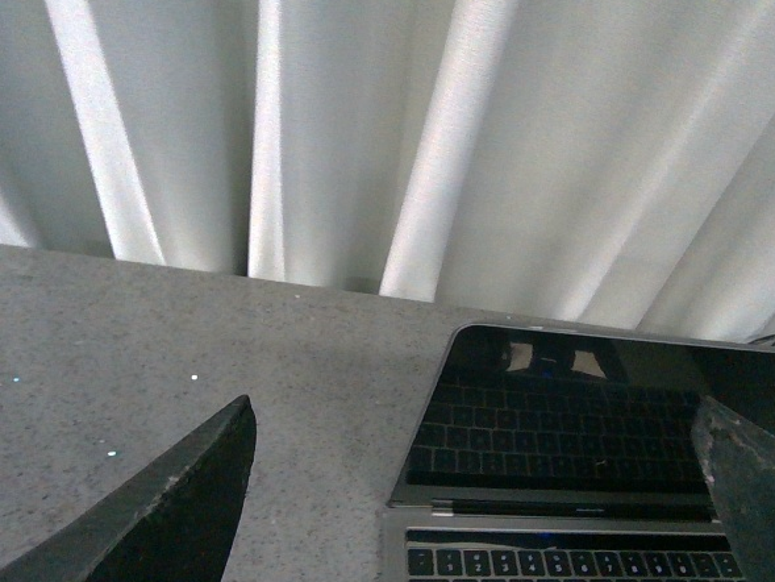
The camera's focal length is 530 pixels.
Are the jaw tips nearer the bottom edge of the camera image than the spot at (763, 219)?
yes
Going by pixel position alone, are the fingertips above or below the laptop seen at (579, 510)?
above
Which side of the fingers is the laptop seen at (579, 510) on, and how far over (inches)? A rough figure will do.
4 in to the right
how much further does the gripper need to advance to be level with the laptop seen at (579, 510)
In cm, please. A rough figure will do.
18 cm
